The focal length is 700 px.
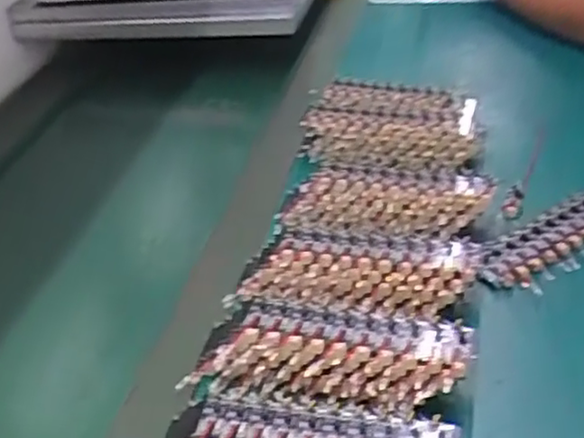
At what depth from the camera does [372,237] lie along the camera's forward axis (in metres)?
0.57

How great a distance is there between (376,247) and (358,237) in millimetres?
24

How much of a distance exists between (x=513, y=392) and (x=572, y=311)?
9.1 centimetres

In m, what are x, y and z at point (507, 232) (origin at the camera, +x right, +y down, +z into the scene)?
(0.187, 0.012, 0.608)

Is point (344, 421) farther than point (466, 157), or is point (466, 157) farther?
point (466, 157)

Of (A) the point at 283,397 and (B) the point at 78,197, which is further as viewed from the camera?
(B) the point at 78,197

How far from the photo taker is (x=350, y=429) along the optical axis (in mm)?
432

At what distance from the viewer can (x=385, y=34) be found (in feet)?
2.81

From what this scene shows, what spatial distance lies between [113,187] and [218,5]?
0.29 meters

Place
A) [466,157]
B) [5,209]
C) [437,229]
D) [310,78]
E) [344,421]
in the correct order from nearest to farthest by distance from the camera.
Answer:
[344,421]
[437,229]
[466,157]
[310,78]
[5,209]

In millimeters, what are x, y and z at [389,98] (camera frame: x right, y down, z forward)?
(107, -131, 766)

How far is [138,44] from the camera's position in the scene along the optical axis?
91.3 cm

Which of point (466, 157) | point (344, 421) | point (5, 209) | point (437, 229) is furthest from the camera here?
point (5, 209)

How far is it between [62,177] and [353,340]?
58.0cm

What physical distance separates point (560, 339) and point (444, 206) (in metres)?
0.14

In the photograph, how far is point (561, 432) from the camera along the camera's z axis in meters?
0.46

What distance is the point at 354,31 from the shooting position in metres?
0.86

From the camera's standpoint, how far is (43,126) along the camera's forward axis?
2.806 ft

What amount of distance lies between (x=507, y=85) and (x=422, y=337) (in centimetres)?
41.2

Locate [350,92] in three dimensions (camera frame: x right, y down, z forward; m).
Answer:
(0.065, -0.140, 0.777)

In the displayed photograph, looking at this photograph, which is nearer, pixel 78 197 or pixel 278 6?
pixel 278 6

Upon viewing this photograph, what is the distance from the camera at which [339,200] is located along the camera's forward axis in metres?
0.62

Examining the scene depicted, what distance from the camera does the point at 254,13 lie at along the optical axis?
831 millimetres
